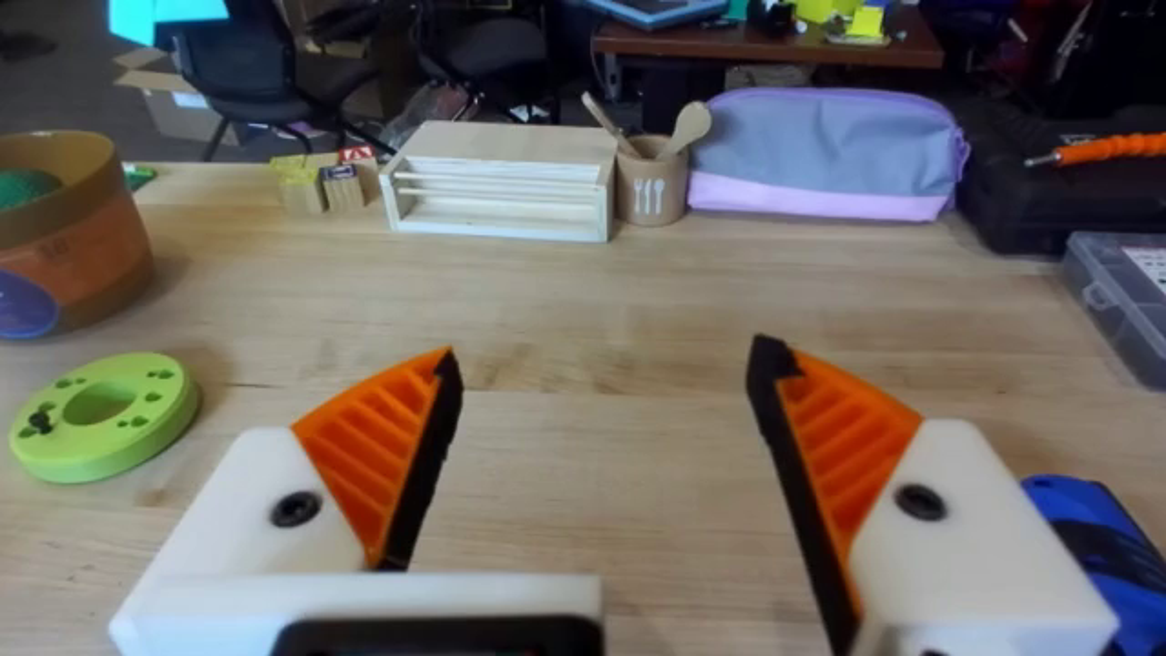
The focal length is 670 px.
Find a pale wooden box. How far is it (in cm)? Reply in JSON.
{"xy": [483, 179], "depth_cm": 56.1}
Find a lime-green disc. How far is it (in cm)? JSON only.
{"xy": [112, 412], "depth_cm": 40.0}
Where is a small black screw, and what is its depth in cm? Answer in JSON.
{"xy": [297, 507], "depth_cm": 12.1}
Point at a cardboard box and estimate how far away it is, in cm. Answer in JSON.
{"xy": [184, 115], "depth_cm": 261.4}
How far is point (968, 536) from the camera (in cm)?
11.0
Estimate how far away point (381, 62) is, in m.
2.575
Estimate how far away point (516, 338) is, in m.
0.459
